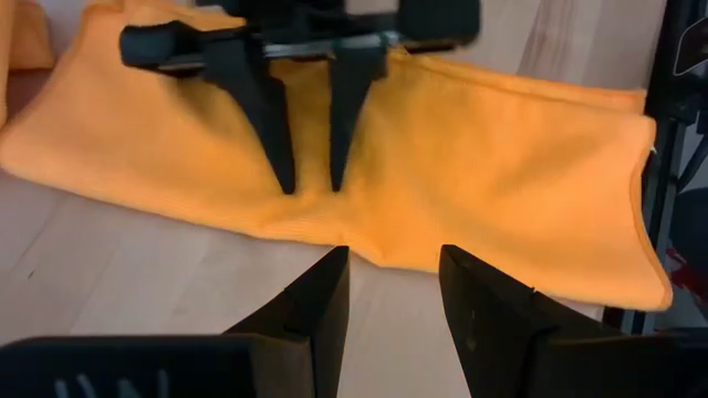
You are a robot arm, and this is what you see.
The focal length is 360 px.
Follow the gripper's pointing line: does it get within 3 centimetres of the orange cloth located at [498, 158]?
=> no
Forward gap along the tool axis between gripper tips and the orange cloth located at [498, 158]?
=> 13 centimetres
